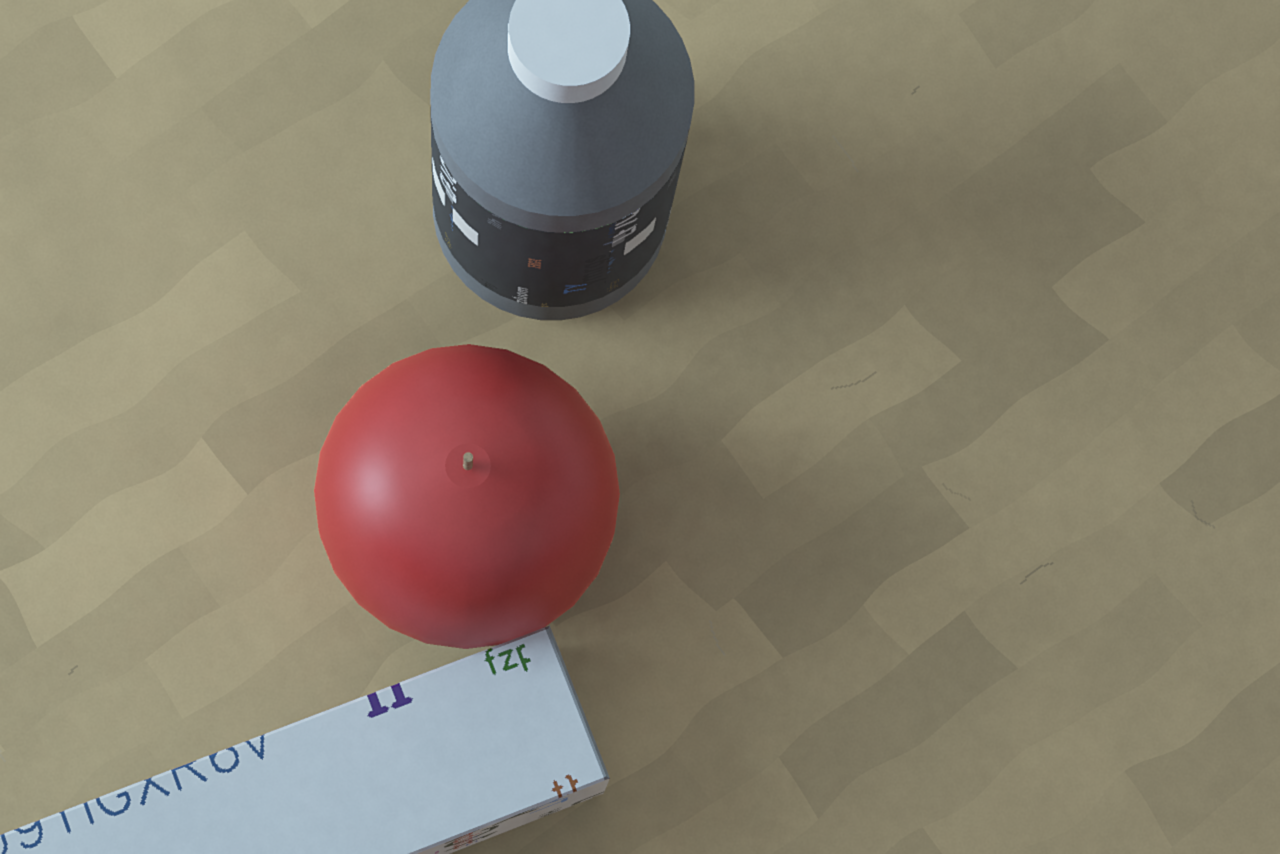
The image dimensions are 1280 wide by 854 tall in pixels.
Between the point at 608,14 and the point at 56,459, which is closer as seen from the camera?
the point at 608,14

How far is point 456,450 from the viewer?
0.811 metres

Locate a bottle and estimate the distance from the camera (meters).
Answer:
(557,149), 0.785 meters

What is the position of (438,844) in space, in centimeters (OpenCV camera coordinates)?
(-5.4, 11.2, 82.6)

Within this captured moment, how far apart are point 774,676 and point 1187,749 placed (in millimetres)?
120

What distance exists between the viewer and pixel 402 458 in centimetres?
81.2

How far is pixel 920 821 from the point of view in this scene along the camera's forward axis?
0.873m

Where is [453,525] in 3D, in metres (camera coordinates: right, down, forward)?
(-0.049, 0.026, 0.808)

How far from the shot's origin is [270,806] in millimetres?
825

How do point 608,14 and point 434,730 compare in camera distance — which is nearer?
point 608,14

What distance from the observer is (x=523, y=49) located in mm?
761

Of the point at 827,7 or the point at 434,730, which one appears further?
the point at 827,7

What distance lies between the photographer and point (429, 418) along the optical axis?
2.672ft

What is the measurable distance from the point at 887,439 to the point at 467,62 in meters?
0.184

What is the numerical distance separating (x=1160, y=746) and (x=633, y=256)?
205 mm

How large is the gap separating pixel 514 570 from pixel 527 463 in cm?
2.8

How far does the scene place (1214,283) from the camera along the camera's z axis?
2.999 ft

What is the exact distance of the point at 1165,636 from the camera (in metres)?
0.889
